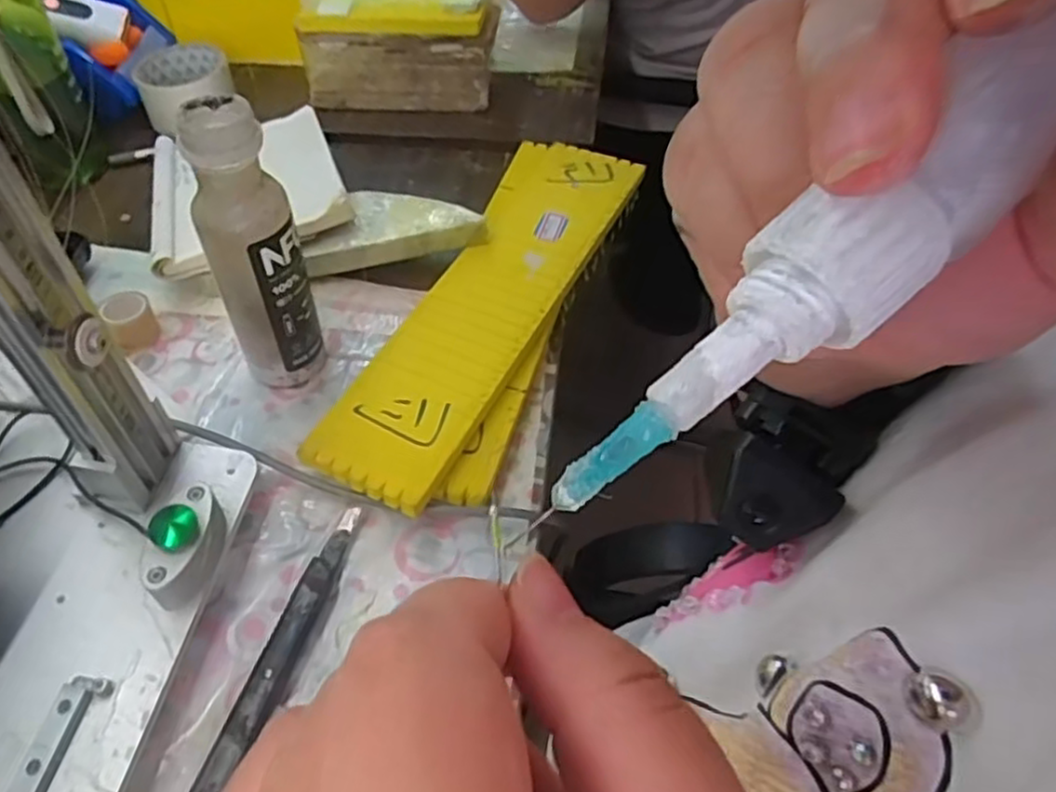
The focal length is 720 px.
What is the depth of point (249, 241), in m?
0.394
